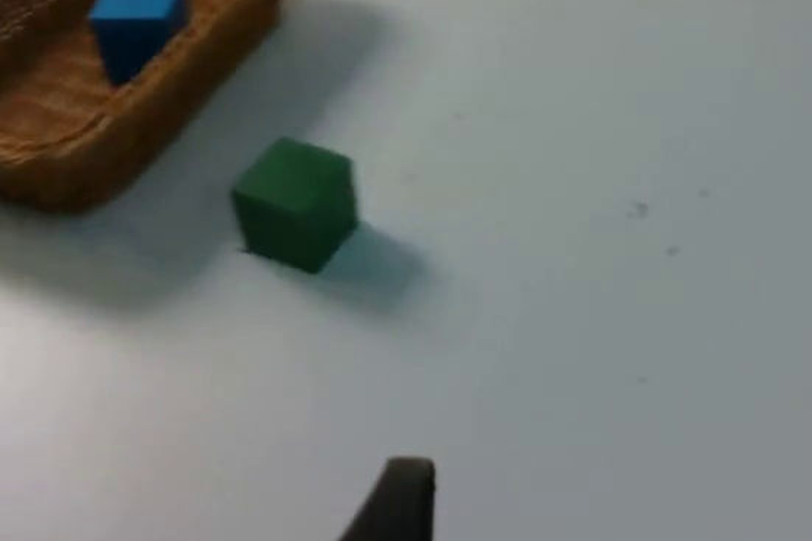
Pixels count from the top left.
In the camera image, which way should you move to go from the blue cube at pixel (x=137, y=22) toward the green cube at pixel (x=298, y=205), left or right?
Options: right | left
right
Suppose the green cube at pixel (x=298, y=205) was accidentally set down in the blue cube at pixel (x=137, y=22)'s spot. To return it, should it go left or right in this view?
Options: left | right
right
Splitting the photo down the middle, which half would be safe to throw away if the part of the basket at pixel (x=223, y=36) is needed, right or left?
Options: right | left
right
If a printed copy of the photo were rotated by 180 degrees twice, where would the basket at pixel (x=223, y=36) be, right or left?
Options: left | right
left
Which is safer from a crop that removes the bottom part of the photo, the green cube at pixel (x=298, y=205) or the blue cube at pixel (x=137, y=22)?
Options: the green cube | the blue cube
the blue cube
